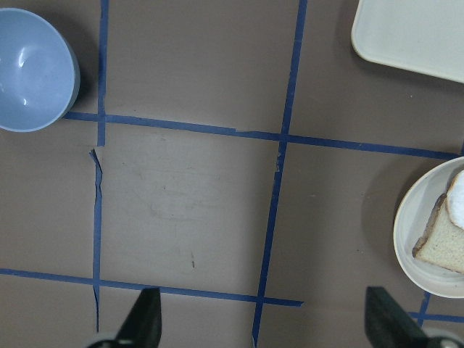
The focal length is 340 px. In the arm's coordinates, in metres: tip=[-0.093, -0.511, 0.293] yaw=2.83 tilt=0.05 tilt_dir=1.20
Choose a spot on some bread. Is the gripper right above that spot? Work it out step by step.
Bread: pixel (440, 246)
Where the gripper would land: (245, 181)
Offset right in the image ~ 0.261 m
Offset up in the image ~ -0.092 m
Image right, in the arm's axes = (cos(yaw), sin(yaw)) = (cos(2.83), sin(2.83)) = (-0.952, 0.307)
Image up, in the arm's axes = (-sin(yaw), cos(yaw)) = (-0.307, -0.952)
Move = offset right * image right + offset up * image up = 0.261 * (-0.952, 0.307) + (-0.092) * (-0.307, -0.952) = (-0.220, 0.168) m
Goal = tip + move = (-0.093, -0.511) + (-0.220, 0.168) = (-0.313, -0.343) m
Distance to move = sqrt((-0.220)**2 + 0.168**2) = 0.277 m
Lined up (within 0.02 m)? 0.277 >= 0.02, so no
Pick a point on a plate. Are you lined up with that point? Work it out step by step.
Plate: pixel (445, 283)
Where the gripper would land: (245, 181)
Offset right in the image ~ 0.278 m
Offset up in the image ~ -0.150 m
Image right, in the arm's axes = (cos(yaw), sin(yaw)) = (cos(2.83), sin(2.83)) = (-0.952, 0.307)
Image up, in the arm's axes = (-sin(yaw), cos(yaw)) = (-0.307, -0.952)
Move = offset right * image right + offset up * image up = 0.278 * (-0.952, 0.307) + (-0.150) * (-0.307, -0.952) = (-0.219, 0.228) m
Goal = tip + move = (-0.093, -0.511) + (-0.219, 0.228) = (-0.312, -0.283) m
Distance to move = sqrt((-0.219)**2 + 0.228**2) = 0.316 m
Lined up (within 0.02 m)? 0.316 >= 0.02, so no
